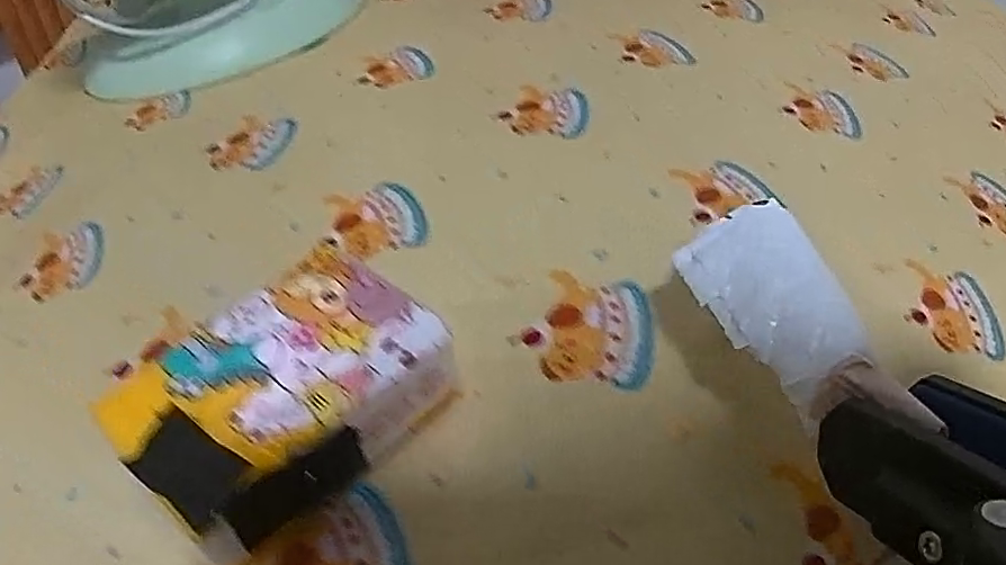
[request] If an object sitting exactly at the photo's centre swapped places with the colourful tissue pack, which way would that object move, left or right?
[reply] left
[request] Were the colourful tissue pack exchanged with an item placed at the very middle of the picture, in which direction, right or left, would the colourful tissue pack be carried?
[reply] right
